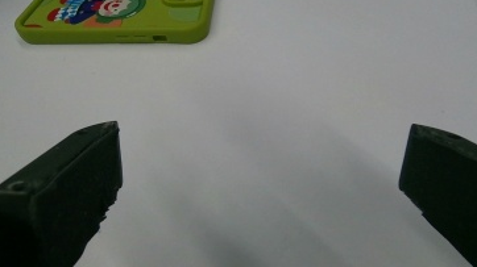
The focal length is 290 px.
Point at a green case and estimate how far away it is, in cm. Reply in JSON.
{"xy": [128, 11], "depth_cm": 23.0}
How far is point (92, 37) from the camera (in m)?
0.22
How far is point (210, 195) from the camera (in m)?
0.14
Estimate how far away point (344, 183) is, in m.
0.14
